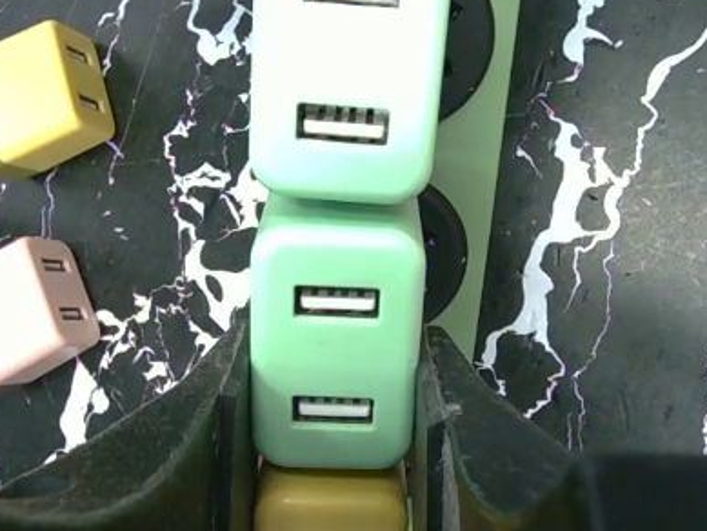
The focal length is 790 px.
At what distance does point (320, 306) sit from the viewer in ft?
0.376

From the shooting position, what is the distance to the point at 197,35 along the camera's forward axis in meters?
0.270

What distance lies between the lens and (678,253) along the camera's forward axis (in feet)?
0.701

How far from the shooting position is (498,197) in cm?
23.2

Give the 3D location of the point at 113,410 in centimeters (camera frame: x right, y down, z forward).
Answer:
(-8.2, 5.0, 27.5)

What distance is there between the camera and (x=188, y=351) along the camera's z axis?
26.6 centimetres

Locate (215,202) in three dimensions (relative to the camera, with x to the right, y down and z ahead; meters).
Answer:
(-0.046, -0.021, 0.265)

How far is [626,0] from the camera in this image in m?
0.221

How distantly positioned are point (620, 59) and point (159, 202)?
0.512 ft

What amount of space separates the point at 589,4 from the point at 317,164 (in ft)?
0.499

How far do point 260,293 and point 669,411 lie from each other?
0.477ft

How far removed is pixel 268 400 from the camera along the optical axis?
4.69 inches

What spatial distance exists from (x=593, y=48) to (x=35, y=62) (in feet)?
0.584

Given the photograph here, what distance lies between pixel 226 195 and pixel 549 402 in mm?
123

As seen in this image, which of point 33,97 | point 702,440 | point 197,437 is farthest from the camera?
point 33,97

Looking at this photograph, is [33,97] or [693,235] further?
[33,97]

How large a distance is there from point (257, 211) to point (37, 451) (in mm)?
120

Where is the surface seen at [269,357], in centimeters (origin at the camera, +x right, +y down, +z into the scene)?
(-1.2, 1.3, 11.7)

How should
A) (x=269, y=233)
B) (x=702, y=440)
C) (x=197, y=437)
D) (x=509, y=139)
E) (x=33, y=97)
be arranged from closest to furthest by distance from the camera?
(x=197, y=437) < (x=269, y=233) < (x=702, y=440) < (x=509, y=139) < (x=33, y=97)

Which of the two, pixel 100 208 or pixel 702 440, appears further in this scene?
pixel 100 208

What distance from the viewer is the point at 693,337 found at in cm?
21.2

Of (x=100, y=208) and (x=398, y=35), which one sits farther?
(x=100, y=208)

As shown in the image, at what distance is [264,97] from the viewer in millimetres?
103
